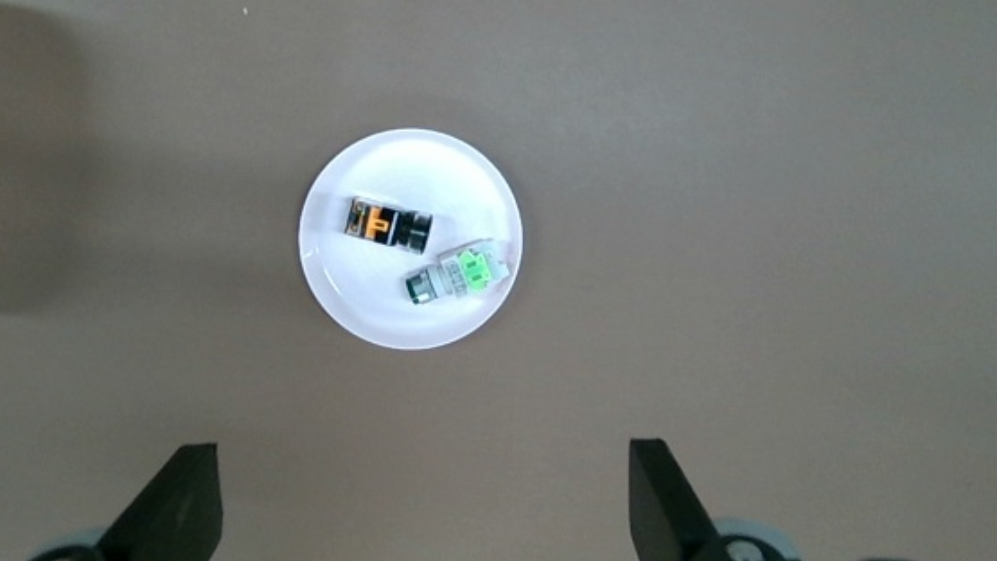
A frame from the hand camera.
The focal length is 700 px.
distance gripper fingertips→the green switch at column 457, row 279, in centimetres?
around 40.6 centimeters
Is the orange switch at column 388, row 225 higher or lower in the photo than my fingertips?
higher
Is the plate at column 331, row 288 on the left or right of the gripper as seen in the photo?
left
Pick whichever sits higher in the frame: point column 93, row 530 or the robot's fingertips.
the robot's fingertips
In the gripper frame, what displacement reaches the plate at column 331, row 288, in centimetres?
left by 10.1 centimeters, then down by 6.2 centimeters, then forward by 41.5 centimeters
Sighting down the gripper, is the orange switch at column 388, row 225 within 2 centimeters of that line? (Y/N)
N
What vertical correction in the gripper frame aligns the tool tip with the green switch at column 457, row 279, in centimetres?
down by 5.2 centimeters
